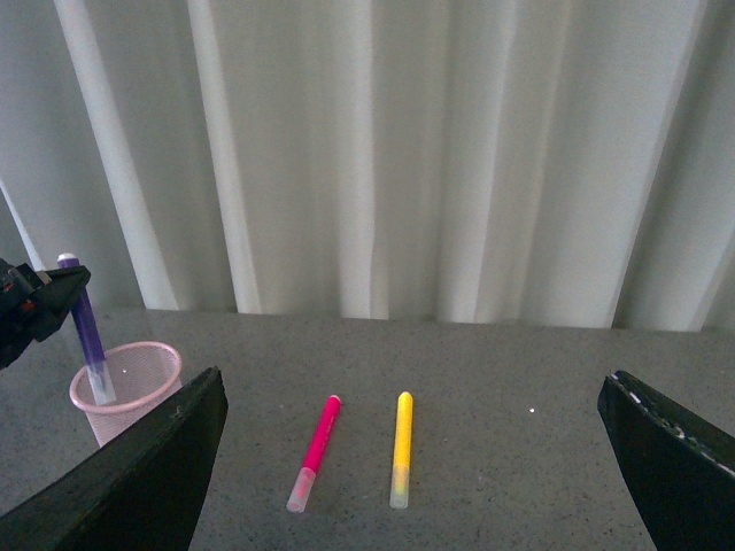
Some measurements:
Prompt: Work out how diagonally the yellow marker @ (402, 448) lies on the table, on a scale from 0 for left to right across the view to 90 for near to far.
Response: 83°

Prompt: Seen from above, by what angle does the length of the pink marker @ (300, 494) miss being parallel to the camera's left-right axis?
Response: 78°

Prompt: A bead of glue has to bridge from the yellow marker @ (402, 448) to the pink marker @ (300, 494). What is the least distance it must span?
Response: 6.1 cm

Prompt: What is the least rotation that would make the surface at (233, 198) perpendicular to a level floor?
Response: 4°

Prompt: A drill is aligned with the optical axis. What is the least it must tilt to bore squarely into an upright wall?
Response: 28°

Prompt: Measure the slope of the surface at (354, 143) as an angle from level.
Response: 88°

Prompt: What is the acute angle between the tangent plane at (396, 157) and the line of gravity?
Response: 1°

